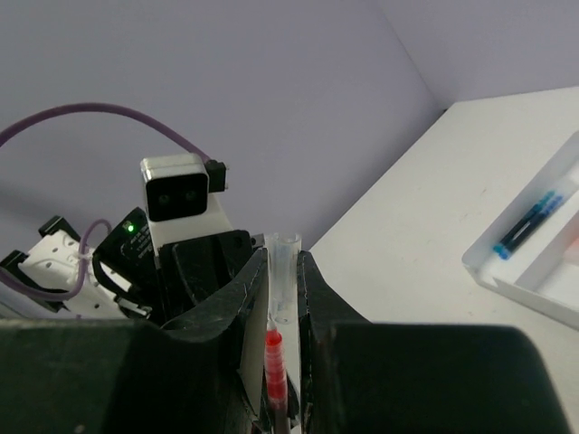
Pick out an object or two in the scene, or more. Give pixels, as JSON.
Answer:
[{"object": "red barrel", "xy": [274, 362]}]

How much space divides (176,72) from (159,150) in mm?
156

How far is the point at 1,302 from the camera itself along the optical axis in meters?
0.659

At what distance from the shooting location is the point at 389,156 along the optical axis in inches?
35.54

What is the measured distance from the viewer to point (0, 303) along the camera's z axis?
65.6cm

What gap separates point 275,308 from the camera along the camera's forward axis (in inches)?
5.79

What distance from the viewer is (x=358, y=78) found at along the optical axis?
83.6 cm

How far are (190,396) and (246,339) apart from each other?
0.096ft

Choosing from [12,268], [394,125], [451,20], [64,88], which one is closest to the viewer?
[12,268]

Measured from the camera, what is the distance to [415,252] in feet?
1.895

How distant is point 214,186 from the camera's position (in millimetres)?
256

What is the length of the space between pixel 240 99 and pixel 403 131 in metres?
0.425

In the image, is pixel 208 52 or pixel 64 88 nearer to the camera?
pixel 64 88

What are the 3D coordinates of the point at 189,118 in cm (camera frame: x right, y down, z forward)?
(-21.9, -19.4, 71.9)

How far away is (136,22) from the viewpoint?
0.651 metres

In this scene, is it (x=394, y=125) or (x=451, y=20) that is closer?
(x=451, y=20)

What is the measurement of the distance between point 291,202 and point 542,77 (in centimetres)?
54.9

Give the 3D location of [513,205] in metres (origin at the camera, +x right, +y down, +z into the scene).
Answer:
(0.287, -0.012, 0.467)
